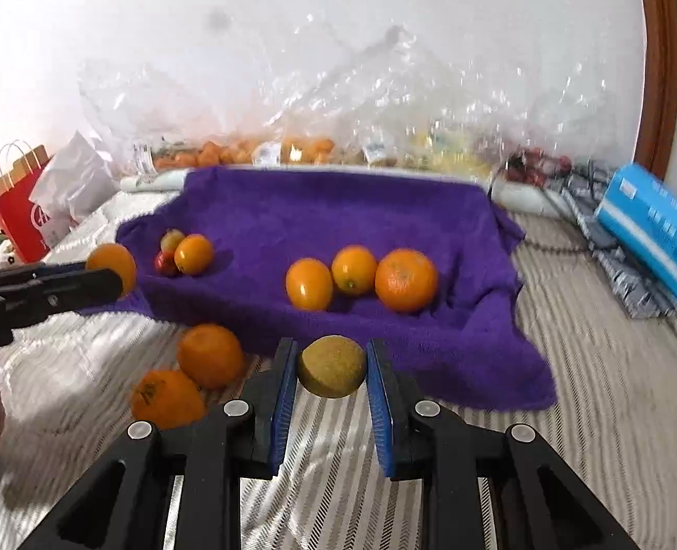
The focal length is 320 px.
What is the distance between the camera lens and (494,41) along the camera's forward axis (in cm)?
33.2

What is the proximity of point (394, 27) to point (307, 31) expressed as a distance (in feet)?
0.432

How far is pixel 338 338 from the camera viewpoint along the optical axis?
0.379ft

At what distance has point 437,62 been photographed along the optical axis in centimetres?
37.0

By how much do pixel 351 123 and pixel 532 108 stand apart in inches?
9.86

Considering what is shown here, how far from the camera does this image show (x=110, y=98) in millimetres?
305

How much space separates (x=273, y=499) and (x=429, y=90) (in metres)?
0.441

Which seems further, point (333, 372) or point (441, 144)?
point (441, 144)

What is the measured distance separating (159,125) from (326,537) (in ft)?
1.751

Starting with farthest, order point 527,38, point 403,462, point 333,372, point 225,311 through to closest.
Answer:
1. point 527,38
2. point 225,311
3. point 333,372
4. point 403,462

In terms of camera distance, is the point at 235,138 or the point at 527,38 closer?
the point at 527,38

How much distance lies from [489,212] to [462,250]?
4.3 cm

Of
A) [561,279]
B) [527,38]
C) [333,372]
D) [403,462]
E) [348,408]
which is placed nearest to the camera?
[403,462]

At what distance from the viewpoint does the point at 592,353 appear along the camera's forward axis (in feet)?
0.558

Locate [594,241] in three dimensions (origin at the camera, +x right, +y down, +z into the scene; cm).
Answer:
(25.4, -3.1, 24.0)

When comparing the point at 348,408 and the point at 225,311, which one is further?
the point at 225,311

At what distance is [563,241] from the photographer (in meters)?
0.274

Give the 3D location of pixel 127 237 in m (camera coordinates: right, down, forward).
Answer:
(-0.209, -0.036, 0.265)

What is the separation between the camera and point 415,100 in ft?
1.188

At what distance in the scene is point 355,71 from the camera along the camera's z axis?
38.6 centimetres

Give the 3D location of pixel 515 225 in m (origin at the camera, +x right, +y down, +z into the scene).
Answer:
(0.172, -0.047, 0.274)

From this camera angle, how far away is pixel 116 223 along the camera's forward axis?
384mm

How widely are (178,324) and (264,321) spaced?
8.9 centimetres
